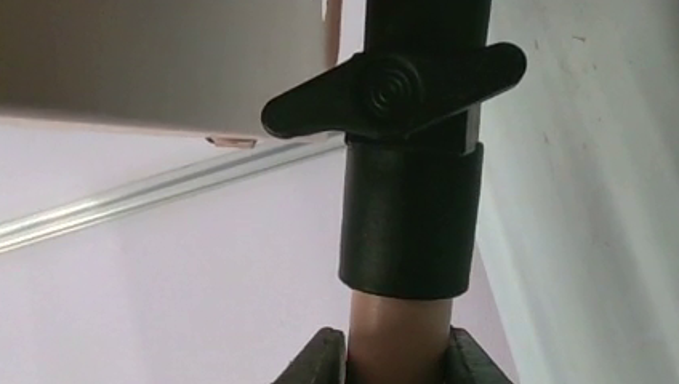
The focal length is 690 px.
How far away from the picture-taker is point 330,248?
892 millimetres

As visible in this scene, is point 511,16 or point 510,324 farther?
point 510,324

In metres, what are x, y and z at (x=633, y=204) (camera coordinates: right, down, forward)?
(0.096, 0.004, 0.218)

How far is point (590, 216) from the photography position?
0.272m

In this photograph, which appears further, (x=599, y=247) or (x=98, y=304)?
(x=98, y=304)

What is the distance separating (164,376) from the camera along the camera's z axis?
87.2cm

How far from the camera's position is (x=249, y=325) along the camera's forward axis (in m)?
0.876

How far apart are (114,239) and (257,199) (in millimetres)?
199

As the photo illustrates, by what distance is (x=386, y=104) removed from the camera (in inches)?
4.27

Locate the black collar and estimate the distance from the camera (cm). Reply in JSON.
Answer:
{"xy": [410, 220], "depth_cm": 11.3}

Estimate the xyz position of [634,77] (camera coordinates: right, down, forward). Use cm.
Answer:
(8.3, -3.2, 19.0)

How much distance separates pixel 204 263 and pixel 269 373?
0.561ft

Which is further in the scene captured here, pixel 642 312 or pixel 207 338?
pixel 207 338

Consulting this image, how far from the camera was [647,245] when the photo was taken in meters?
0.213

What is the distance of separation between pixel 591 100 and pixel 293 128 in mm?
156

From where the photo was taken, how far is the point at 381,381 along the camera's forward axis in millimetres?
120

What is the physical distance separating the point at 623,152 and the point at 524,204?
0.670ft

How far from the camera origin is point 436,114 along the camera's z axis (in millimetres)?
108
